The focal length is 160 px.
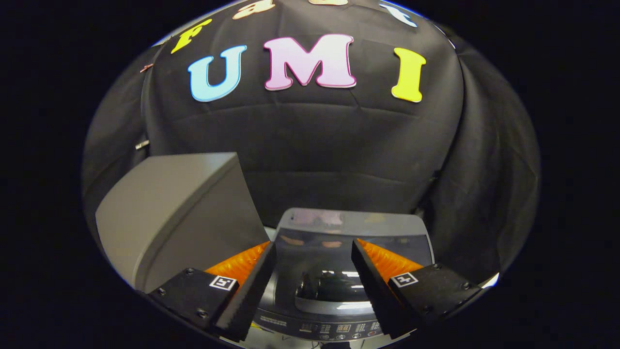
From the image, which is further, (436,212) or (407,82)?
(436,212)

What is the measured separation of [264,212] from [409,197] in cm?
76.0

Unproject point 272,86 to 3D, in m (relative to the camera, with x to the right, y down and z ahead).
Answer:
(-0.147, -0.382, 0.453)

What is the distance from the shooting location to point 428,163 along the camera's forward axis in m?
0.569

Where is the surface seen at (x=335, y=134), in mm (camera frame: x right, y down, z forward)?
(77, -190, 549)

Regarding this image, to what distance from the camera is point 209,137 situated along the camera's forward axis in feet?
1.914

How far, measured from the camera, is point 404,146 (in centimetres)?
54.3

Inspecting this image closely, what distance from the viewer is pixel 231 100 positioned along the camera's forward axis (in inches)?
19.12

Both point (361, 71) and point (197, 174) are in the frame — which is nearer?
point (197, 174)

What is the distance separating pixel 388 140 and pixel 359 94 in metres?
0.223

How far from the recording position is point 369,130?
527 millimetres

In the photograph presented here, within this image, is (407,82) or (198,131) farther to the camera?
(198,131)

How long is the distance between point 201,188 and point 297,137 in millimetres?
438

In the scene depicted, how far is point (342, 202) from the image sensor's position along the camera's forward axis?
2.386 ft

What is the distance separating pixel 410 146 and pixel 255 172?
2.200 ft

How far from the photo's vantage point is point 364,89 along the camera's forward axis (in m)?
0.436

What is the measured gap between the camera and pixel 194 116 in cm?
52.5
